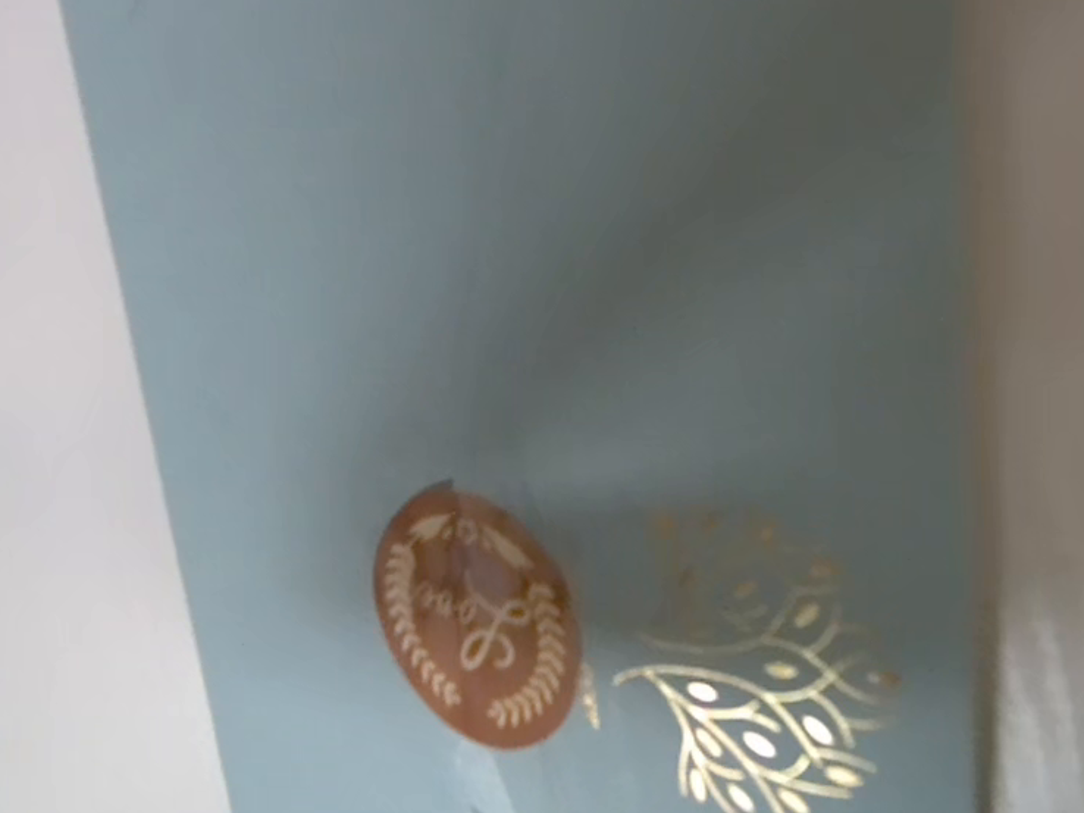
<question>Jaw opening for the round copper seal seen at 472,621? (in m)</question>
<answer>I'd estimate 0.031 m.</answer>
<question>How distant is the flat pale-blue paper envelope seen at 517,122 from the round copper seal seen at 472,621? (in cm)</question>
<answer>I get 5.5 cm.</answer>
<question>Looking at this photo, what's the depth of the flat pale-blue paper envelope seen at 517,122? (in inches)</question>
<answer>It's 3.9 in away.</answer>
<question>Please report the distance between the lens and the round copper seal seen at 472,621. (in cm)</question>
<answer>Roughly 12.1 cm from the viewpoint.</answer>
